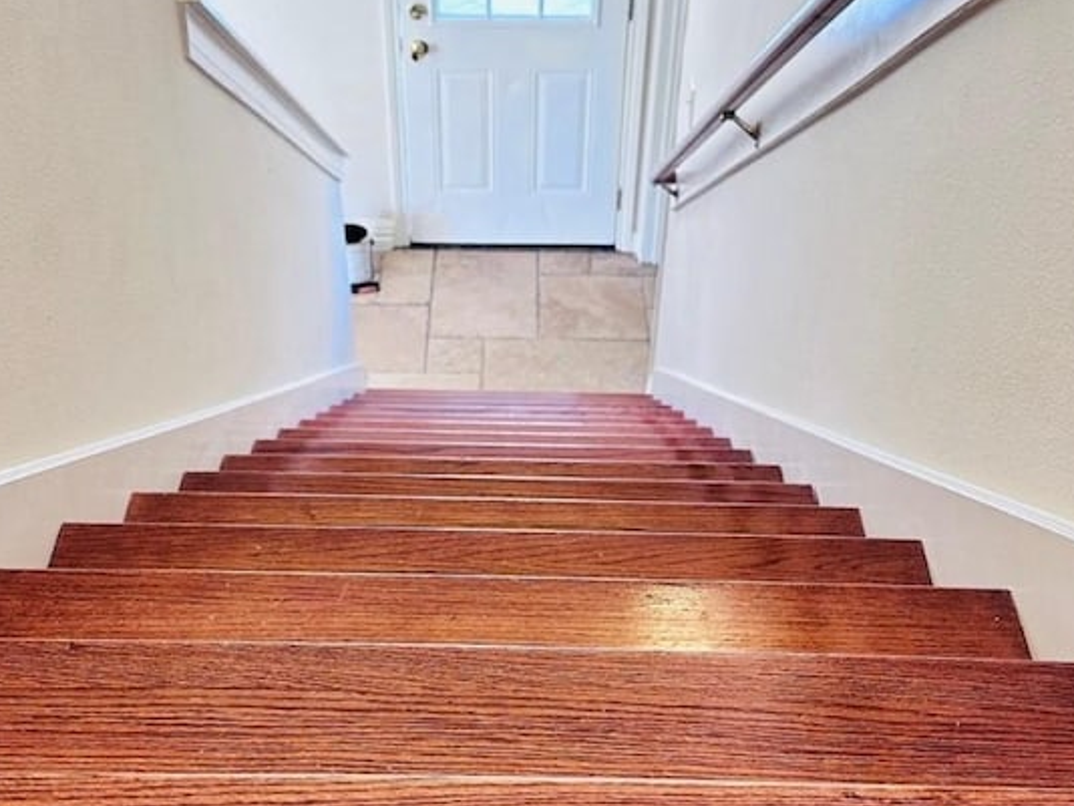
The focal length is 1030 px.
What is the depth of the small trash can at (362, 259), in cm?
482.4
